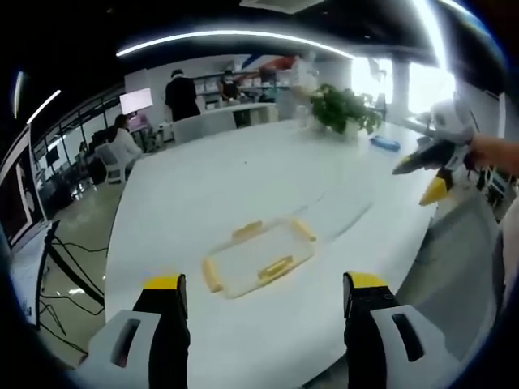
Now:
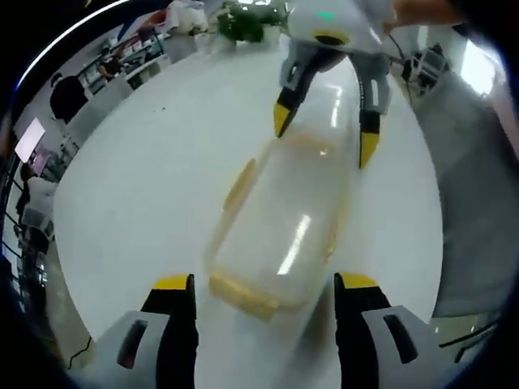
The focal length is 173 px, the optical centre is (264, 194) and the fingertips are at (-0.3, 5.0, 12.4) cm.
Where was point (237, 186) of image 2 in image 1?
[243, 230]
